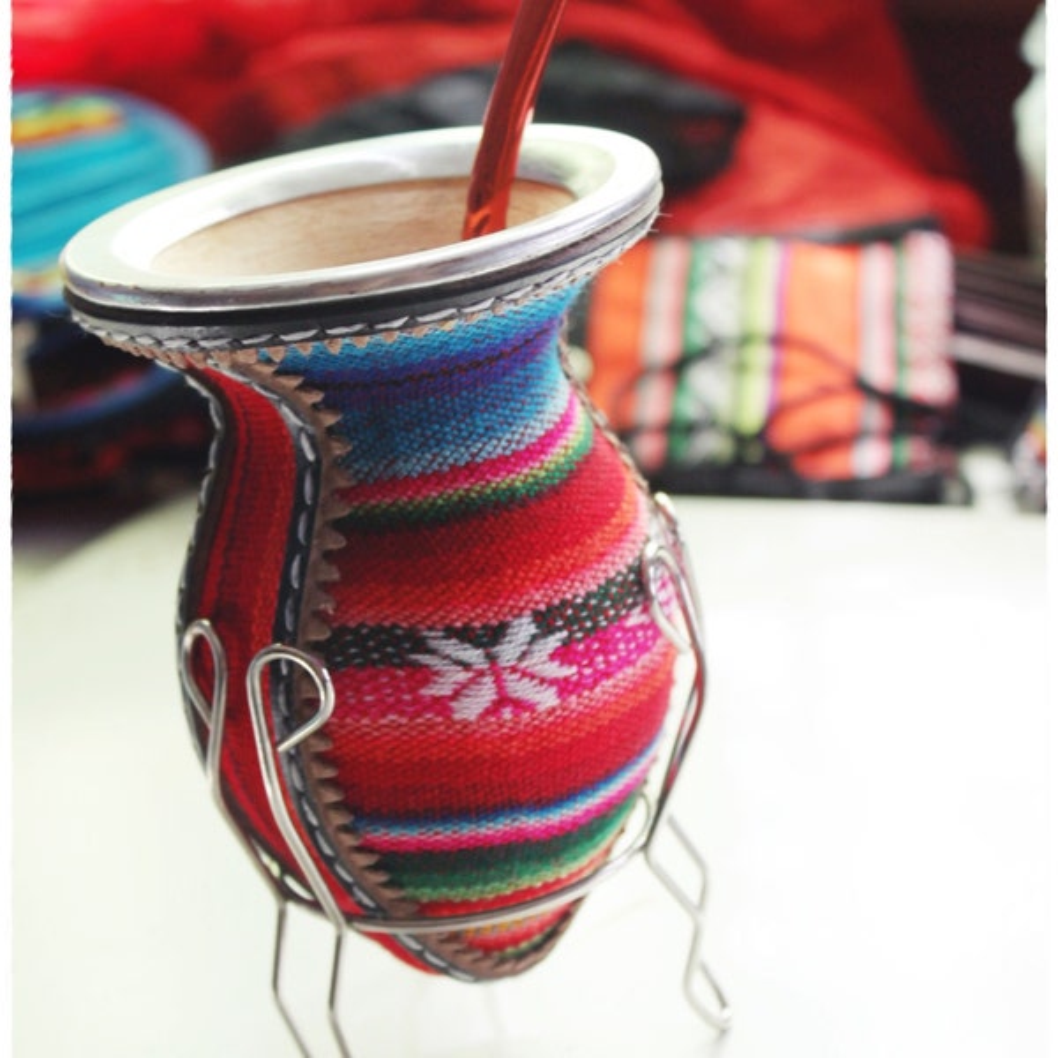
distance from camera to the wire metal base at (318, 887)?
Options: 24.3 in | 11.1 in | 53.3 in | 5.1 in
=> 11.1 in
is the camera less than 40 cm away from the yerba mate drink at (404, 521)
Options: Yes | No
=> Yes
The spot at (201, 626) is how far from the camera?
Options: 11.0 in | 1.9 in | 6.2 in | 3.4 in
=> 11.0 in
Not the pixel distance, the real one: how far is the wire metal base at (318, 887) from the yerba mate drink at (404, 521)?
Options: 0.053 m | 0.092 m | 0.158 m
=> 0.053 m
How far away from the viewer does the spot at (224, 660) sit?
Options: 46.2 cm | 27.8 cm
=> 27.8 cm
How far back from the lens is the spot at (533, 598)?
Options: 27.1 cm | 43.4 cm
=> 27.1 cm
